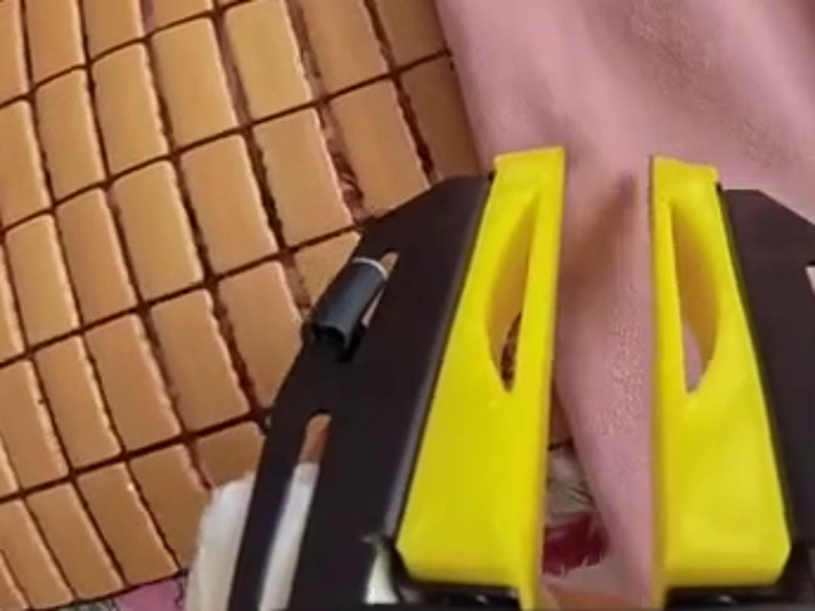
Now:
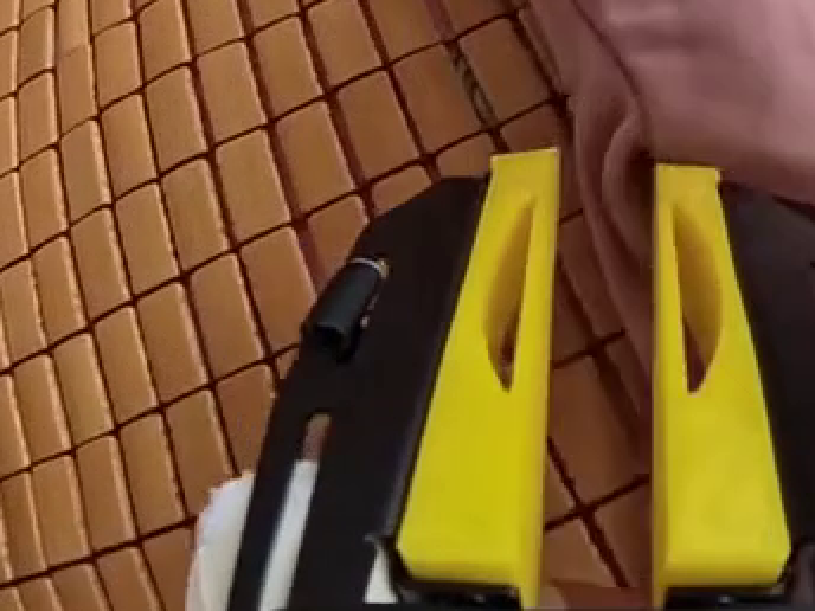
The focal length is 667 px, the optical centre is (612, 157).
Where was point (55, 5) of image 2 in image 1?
out of view
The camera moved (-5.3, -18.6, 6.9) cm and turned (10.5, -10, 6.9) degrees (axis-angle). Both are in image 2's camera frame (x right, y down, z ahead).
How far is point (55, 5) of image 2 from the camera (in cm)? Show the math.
In image 1: out of view, so can't triangulate
Estimated depth: about 23.9 cm
